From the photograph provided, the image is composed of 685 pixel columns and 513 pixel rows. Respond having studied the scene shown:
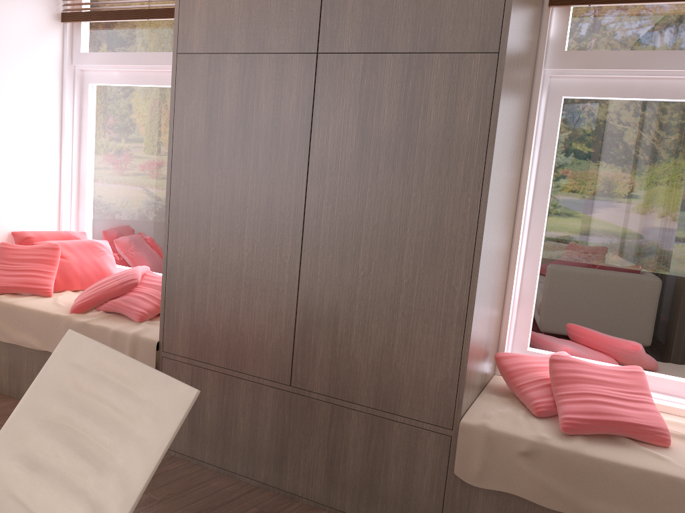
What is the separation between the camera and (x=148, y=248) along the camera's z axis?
3.64 meters

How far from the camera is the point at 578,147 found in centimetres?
254

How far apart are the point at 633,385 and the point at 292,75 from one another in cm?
174

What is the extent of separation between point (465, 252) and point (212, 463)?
149cm

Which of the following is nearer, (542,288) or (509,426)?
(509,426)

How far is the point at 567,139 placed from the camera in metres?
2.55

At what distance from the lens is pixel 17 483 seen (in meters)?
1.75

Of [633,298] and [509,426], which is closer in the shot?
[509,426]

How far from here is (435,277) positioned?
6.94 ft

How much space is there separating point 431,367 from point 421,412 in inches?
7.0

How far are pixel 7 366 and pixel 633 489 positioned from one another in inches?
120

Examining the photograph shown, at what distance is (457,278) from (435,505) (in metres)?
0.85

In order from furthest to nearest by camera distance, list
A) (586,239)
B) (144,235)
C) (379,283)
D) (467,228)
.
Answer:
(144,235)
(586,239)
(379,283)
(467,228)

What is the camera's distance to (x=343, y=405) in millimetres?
2324

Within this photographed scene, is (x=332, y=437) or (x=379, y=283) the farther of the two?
(x=332, y=437)

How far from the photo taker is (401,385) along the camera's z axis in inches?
86.9

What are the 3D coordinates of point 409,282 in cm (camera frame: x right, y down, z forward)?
(24, 10, 216)

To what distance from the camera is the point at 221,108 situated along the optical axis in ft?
8.04

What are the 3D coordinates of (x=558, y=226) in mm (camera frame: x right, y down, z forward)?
(948, -130, 2599)

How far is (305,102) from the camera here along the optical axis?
2.28m

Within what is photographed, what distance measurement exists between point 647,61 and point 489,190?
94 cm

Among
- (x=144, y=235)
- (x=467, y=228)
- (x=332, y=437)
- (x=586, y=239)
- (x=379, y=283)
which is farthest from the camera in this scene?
(x=144, y=235)

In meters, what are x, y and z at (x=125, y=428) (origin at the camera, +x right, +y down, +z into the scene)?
(-0.62, 0.49, 1.68)
